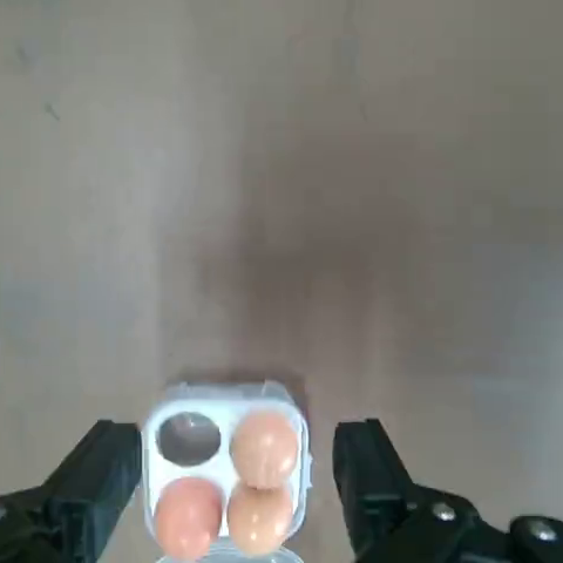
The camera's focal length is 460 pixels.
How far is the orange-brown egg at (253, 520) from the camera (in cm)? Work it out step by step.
Actual size ≈ 3.9 cm
Edges: (228, 518), (290, 523)
Apparent size = √((290 − 228)² + (523 − 518)²) = 62 px
Distance = focal length × actual size / apparent size = 460 × 3.9 / 62 = 28.9 cm
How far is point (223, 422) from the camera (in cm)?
28.1
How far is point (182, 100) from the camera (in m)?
0.272
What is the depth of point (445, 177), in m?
0.297
